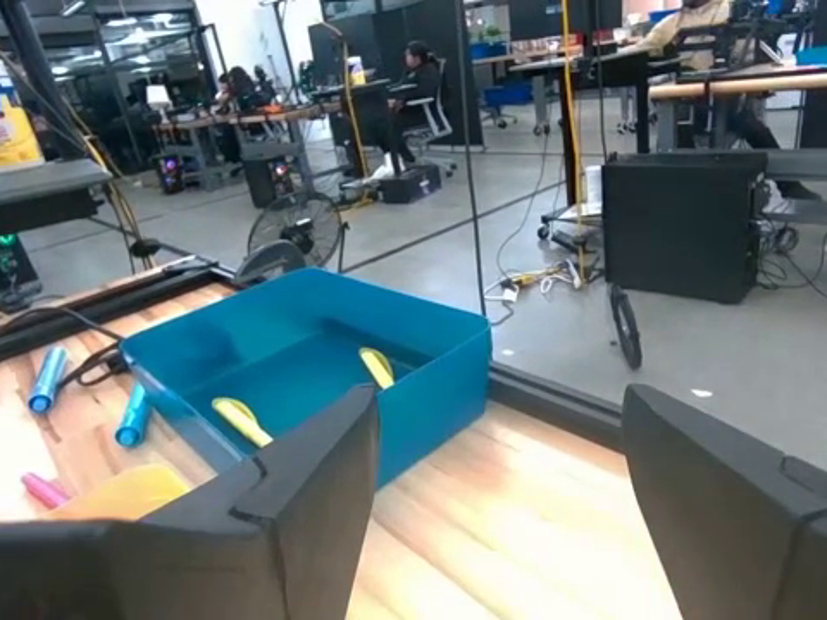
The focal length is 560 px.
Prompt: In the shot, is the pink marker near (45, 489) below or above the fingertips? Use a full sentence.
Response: In the shot, the pink marker near (45, 489) is below the fingertips.

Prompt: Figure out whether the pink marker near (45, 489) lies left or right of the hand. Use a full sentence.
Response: Measured against the claw, the pink marker near (45, 489) lies left.

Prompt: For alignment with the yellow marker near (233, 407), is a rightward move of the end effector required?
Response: no

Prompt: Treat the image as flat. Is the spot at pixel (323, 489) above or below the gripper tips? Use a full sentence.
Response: In the image, the spot at pixel (323, 489) is below the gripper tips.

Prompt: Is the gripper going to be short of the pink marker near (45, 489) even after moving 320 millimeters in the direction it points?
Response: no

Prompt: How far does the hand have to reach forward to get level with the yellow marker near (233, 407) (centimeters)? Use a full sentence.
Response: Looking down the gripper's axis, the fingertips are behind the yellow marker near (233, 407) by 28.1 centimeters.

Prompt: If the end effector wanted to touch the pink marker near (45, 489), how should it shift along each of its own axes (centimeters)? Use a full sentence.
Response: The TCP reaches the pink marker near (45, 489) after a tool-frame translation of 29.6 centimeters left, 19.6 centimeters down and 22.4 centimeters forward.

